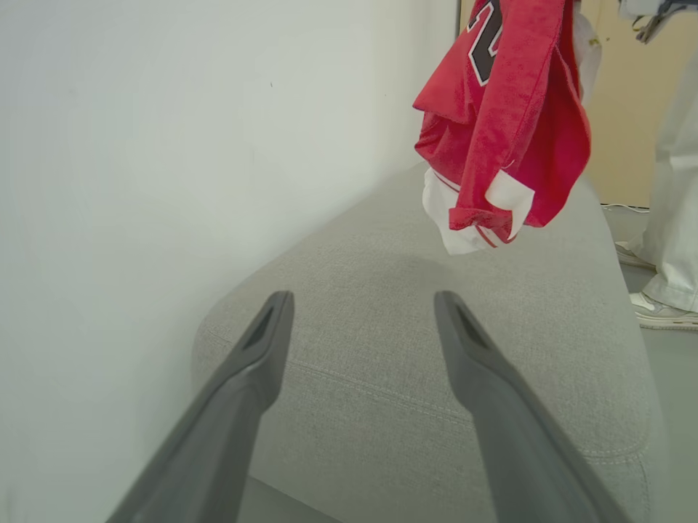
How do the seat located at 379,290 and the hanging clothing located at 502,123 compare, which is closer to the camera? The hanging clothing
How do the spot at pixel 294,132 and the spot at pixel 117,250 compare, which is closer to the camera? The spot at pixel 117,250
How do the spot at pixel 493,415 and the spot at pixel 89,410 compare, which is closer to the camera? The spot at pixel 493,415
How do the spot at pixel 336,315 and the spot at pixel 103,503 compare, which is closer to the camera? The spot at pixel 336,315
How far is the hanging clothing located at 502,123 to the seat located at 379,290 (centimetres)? 24.1 cm
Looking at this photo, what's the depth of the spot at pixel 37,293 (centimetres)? 38.3 cm
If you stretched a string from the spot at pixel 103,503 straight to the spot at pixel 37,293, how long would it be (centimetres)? 31.9 cm
